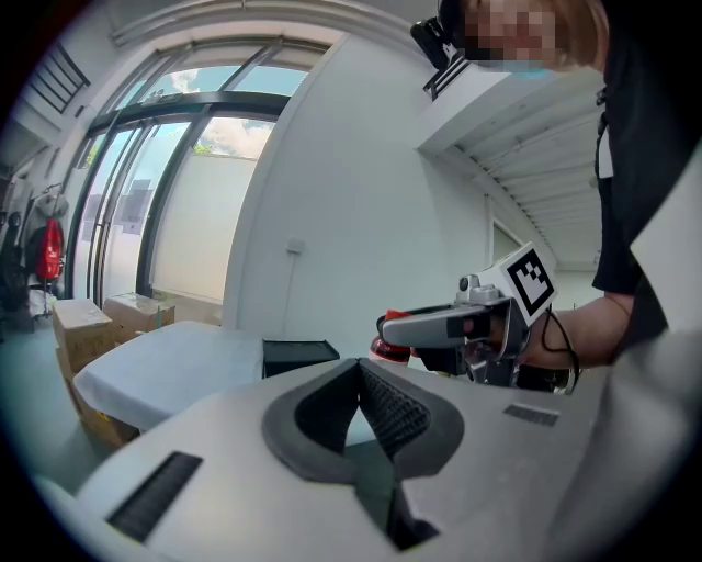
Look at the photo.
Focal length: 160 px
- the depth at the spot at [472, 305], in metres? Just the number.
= 0.152
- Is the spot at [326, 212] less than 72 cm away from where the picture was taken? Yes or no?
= no
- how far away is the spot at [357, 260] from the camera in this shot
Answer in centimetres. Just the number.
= 111.0
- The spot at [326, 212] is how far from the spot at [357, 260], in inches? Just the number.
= 15.0
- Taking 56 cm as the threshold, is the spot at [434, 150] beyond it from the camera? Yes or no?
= yes
